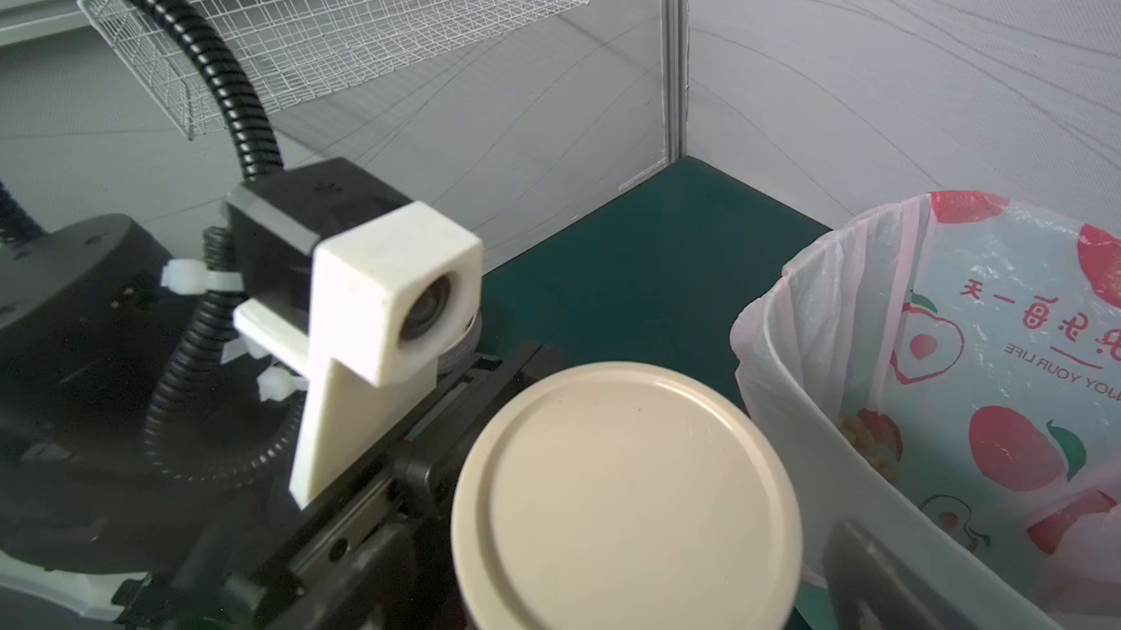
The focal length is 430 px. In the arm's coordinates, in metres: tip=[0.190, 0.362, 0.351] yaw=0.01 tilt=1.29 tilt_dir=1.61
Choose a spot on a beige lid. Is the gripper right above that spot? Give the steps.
Beige lid: at (627, 523)
Where the gripper would land: (617, 549)
Offset right in the image ≈ 0.003 m
Offset up in the image ≈ 0.004 m
Image right, in the arm's axes = (cos(yaw), sin(yaw)) = (cos(0.01), sin(0.01)) = (1.000, 0.010)
Image up, in the arm's axes = (-sin(yaw), cos(yaw)) = (-0.010, 1.000)
Move = offset right · image right + offset up · image up = 0.003 · (1.000, 0.010) + 0.004 · (-0.010, 1.000) = (0.003, 0.004) m
New position = tip + move = (0.190, 0.362) + (0.003, 0.004) = (0.193, 0.366) m
Distance to move = √(0.003² + 0.004²) = 0.005 m
Lined up (within 0.02 m)? 0.005 < 0.02, so yes
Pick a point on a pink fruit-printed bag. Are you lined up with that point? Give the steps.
Pink fruit-printed bag: at (1014, 345)
Where the gripper would land: (617, 549)
Offset right in the image ≈ 0.250 m
Offset up in the image ≈ 0.158 m
Image right, in the arm's axes = (cos(yaw), sin(yaw)) = (cos(0.01), sin(0.01)) = (1.000, 0.010)
Image up, in the arm's axes = (-sin(yaw), cos(yaw)) = (-0.010, 1.000)
Move = offset right · image right + offset up · image up = 0.250 · (1.000, 0.010) + 0.158 · (-0.010, 1.000) = (0.248, 0.161) m
New position = tip + move = (0.190, 0.362) + (0.248, 0.161) = (0.438, 0.523) m
Distance to move = √(0.248² + 0.161²) = 0.296 m
Lined up (within 0.02 m)? 0.296 ≥ 0.02, so no
